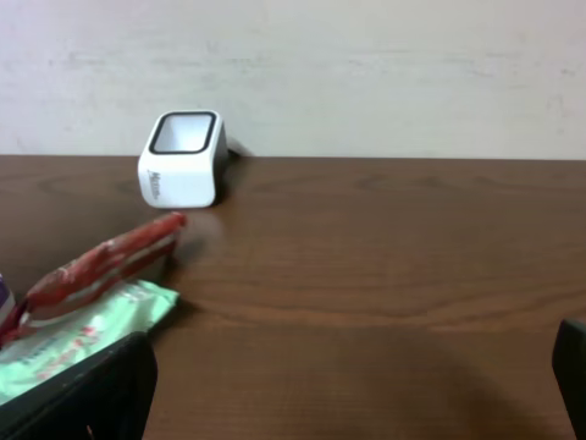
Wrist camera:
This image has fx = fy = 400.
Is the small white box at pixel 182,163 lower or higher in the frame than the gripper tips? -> Higher.
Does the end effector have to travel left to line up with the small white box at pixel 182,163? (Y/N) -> Y.
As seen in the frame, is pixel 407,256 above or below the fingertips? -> Above.
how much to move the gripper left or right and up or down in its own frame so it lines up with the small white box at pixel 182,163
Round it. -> Left 19 cm, then down 6 cm.
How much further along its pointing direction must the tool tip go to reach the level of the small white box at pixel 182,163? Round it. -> 37 cm.
